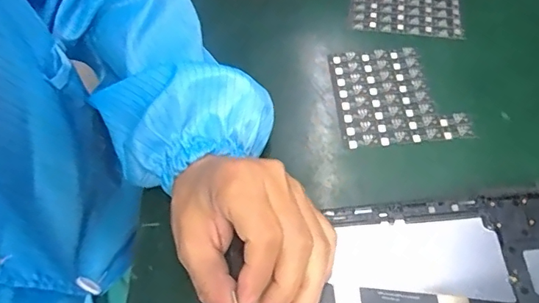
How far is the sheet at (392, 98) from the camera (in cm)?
39.6
